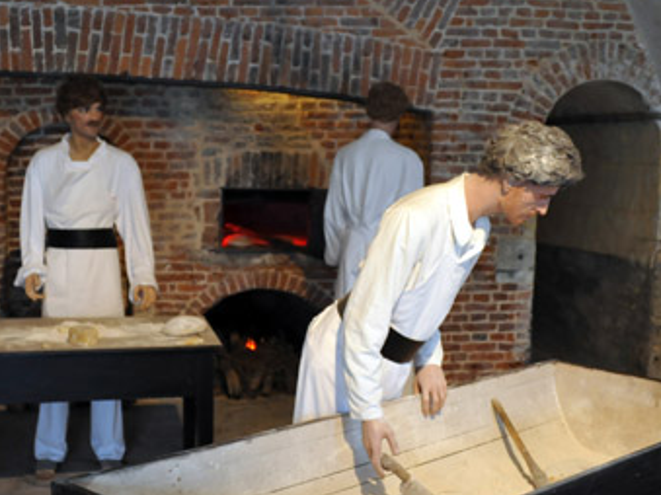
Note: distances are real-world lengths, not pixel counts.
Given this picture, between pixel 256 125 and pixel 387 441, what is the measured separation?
370 cm

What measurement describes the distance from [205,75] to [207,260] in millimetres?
1437

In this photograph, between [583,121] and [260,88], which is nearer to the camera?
[260,88]

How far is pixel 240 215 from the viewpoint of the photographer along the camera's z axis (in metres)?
7.32

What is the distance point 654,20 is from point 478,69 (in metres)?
1.12

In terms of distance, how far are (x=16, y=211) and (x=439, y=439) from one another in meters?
3.89

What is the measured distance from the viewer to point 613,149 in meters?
7.25

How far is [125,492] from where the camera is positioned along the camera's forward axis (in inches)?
102

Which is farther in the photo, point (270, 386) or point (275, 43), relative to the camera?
point (270, 386)

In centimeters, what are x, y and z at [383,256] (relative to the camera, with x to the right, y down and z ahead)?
(16, 3, 308)

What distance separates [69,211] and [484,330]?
2645 millimetres

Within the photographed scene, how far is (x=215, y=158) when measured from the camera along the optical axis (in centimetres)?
669

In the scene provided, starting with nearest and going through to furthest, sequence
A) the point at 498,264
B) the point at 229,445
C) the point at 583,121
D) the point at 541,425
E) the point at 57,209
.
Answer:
the point at 229,445 → the point at 541,425 → the point at 57,209 → the point at 498,264 → the point at 583,121

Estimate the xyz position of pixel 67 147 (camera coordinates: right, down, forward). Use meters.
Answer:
(-1.31, -0.50, 5.12)

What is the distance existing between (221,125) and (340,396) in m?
3.50

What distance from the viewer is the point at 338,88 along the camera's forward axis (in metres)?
5.92

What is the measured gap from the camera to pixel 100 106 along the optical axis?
4968mm

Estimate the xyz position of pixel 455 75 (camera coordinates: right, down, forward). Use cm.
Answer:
(74, -102, 607)

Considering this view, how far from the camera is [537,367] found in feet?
13.5

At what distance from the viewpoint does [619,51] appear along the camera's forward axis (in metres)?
6.36

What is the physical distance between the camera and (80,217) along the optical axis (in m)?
5.16

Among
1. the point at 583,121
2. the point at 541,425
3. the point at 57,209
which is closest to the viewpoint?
the point at 541,425

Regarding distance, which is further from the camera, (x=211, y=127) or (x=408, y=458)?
(x=211, y=127)
